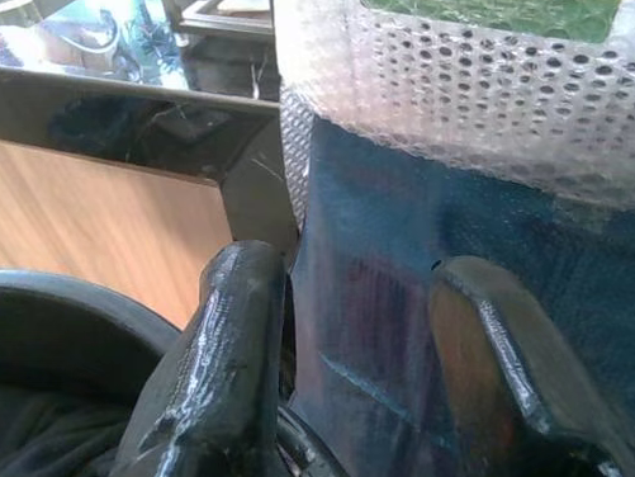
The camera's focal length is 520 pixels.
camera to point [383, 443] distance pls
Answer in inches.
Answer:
Maybe 15.5 in.
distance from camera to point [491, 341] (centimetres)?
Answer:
Roughly 7.1 cm from the viewpoint.
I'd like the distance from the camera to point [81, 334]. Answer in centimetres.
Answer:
That's 17.1 cm.
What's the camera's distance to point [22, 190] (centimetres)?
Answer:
Estimated at 68.0 cm.
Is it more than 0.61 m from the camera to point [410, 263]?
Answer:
no
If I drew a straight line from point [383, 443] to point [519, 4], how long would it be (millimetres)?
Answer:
I'd say 329 mm.
